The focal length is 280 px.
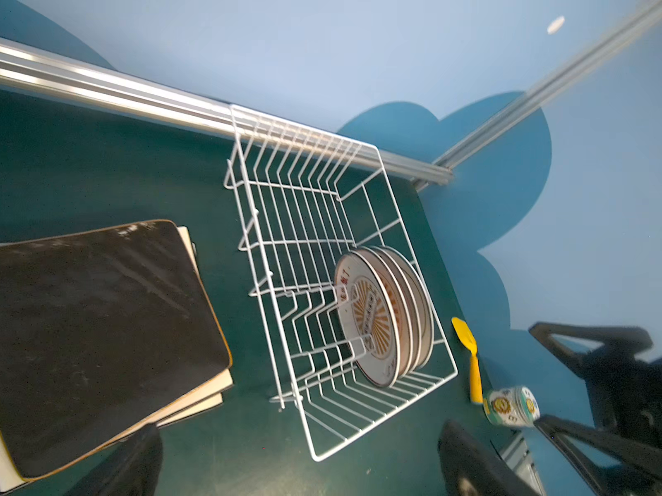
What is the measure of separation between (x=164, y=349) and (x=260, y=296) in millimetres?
164

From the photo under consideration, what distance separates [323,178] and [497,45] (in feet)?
1.24

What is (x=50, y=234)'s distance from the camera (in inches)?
11.51

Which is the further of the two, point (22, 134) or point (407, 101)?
point (407, 101)

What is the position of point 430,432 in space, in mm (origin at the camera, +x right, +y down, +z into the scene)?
(199, 351, 562)

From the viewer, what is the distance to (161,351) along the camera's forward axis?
28.7cm

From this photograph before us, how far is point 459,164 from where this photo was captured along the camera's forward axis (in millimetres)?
890

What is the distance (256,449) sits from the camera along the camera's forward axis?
0.34 m

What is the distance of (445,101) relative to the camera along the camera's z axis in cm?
67.4

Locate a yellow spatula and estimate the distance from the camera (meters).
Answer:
(475, 384), 0.688 meters

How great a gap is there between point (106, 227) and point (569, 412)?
40.10 inches

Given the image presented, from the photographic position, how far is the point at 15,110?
1.048 feet

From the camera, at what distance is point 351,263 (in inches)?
17.69

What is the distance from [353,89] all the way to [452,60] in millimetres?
189

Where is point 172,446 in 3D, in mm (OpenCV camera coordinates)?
(-186, 217, 285)

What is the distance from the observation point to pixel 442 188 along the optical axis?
92.1 cm

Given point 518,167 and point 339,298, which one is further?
point 518,167

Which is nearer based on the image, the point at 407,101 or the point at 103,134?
the point at 103,134
